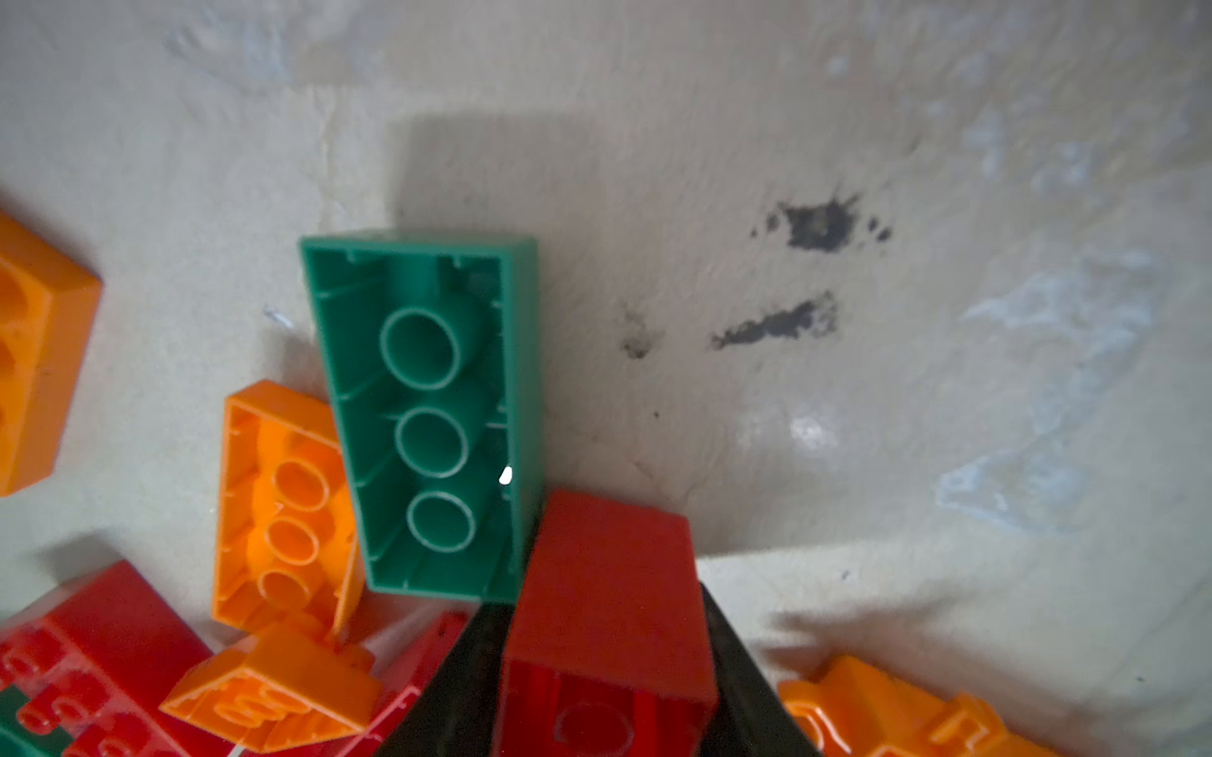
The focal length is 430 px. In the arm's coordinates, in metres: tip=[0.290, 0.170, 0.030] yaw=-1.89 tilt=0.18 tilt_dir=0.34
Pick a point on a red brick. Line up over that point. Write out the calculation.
Red brick: at (610, 576)
Where the gripper would land: (601, 563)
Error right in the image ≈ 0.004 m
Error up in the image ≈ 0.020 m (as if seen from straight overhead; perspective puts the point's pixel below the landing spot)
Image right, in the arm's axes = (cos(yaw), sin(yaw)) = (cos(-1.89), sin(-1.89)) = (-0.314, -0.949)
Image up, in the arm's axes = (-sin(yaw), cos(yaw)) = (0.949, -0.314)
Move = error right × image right + error up × image up = 0.004 × (-0.314, -0.949) + 0.020 × (0.949, -0.314) = (0.018, -0.010) m
New position = tip + move = (0.290, 0.170) + (0.018, -0.010) = (0.308, 0.160) m
Length of the move = √(0.018² + (-0.010)²) = 0.021 m
Lined up before moving (within 0.02 m)? 0.021 ≥ 0.02, so no
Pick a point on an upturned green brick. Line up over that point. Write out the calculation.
Upturned green brick: at (427, 420)
Where the gripper would land: (601, 563)
Error right in the image ≈ -0.030 m
Error up in the image ≈ 0.046 m
Image right, in the arm's axes = (cos(yaw), sin(yaw)) = (cos(-1.89), sin(-1.89)) = (-0.314, -0.949)
Image up, in the arm's axes = (-sin(yaw), cos(yaw)) = (0.949, -0.314)
Move = error right × image right + error up × image up = -0.030 × (-0.314, -0.949) + 0.046 × (0.949, -0.314) = (0.053, 0.014) m
New position = tip + move = (0.290, 0.170) + (0.053, 0.014) = (0.343, 0.184) m
Length of the move = √(0.053² + 0.014²) = 0.055 m
Lined up before moving (within 0.02 m)? 0.055 ≥ 0.02, so no
